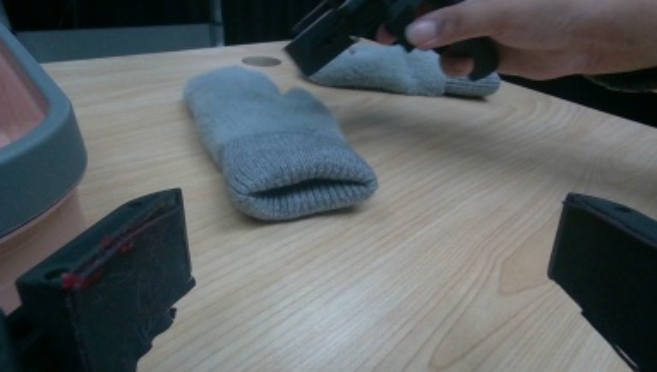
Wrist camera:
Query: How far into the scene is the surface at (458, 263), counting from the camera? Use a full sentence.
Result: Looking through the camera, the surface at (458, 263) is about 7.5 inches away.
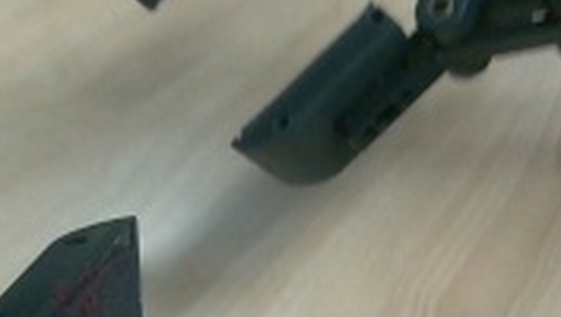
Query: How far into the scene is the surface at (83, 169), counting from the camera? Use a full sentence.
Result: Looking through the camera, the surface at (83, 169) is about 9.6 inches away.
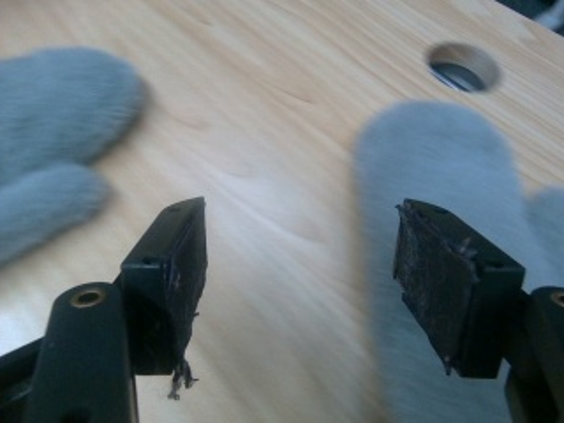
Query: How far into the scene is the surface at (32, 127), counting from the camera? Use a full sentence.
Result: Looking through the camera, the surface at (32, 127) is about 7.2 inches away.
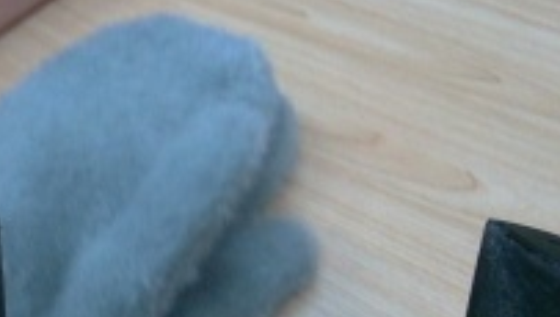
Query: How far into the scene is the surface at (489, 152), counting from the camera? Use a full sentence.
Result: Looking through the camera, the surface at (489, 152) is about 10.4 inches away.
